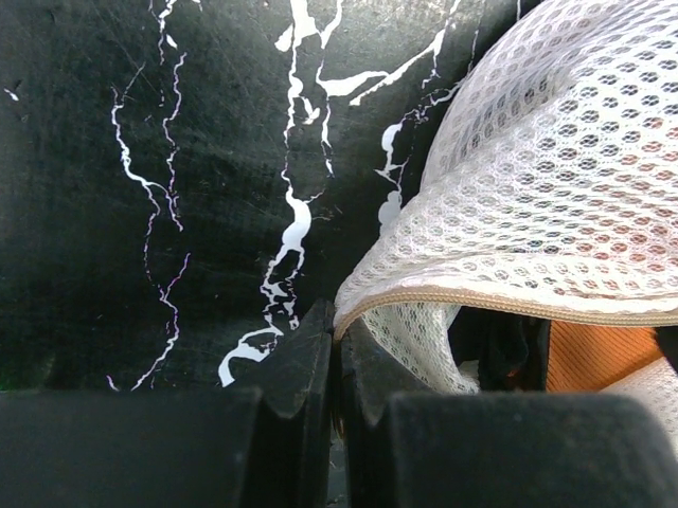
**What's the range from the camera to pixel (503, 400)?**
33 mm

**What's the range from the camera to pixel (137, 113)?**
134 mm

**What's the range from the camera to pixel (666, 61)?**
106 mm

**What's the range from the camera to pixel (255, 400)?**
39 mm

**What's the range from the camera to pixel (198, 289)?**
162 mm

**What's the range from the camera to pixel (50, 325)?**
155 mm

